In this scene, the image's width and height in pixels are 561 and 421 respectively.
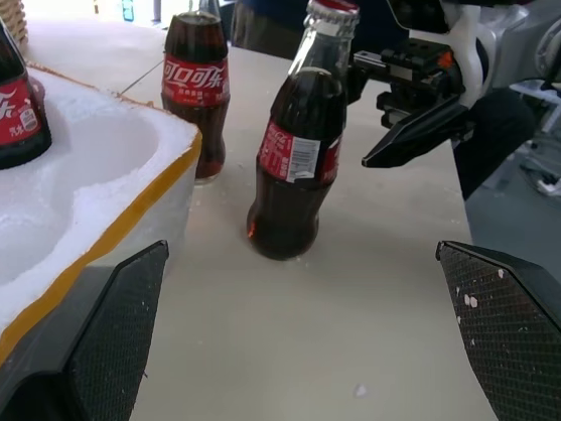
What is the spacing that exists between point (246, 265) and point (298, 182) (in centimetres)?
7.8

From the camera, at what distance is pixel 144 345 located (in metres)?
0.08

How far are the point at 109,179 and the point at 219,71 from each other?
140 millimetres

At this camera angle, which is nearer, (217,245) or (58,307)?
(58,307)

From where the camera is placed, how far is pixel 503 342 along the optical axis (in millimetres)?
76

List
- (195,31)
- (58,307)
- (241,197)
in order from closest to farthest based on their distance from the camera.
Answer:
(58,307), (195,31), (241,197)

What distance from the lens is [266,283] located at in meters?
0.29

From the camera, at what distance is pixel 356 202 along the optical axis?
37.4cm

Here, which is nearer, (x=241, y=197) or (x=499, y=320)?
(x=499, y=320)

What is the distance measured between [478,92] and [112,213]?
0.25 meters

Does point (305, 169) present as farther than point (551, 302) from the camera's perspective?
Yes

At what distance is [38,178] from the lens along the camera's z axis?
0.22 m

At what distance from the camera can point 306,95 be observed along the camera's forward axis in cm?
23.7

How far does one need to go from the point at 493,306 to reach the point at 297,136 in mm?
181

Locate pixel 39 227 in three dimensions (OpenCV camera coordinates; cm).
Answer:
(-11.7, 0.8, 18.8)

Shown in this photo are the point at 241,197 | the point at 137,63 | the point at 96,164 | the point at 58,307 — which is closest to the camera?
the point at 58,307

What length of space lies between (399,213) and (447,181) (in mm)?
99

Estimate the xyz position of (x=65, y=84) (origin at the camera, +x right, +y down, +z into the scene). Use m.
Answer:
(-0.134, -0.079, 0.246)

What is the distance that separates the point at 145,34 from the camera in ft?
2.08

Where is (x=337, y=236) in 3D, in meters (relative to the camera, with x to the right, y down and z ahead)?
(0.048, 0.022, 0.335)

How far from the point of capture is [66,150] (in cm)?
23.4

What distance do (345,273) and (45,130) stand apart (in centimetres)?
22.6

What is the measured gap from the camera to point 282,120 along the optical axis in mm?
247
